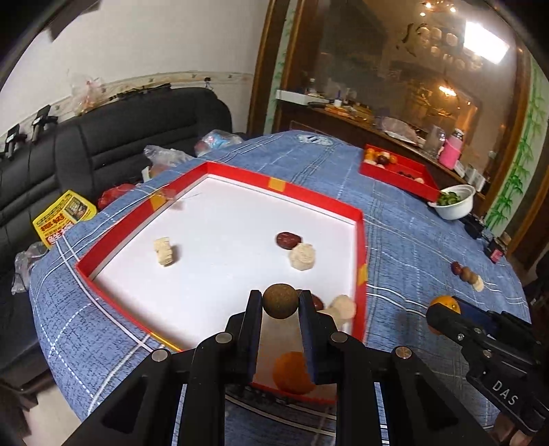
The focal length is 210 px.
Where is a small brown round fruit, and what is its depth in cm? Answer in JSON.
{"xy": [280, 300], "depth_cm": 11.3}
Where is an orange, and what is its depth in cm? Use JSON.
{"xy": [293, 372], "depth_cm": 12.1}
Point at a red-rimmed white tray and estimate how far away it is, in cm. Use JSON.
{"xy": [360, 240], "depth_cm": 25.5}
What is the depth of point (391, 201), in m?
0.419
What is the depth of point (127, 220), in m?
0.194
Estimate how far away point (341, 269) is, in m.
0.235
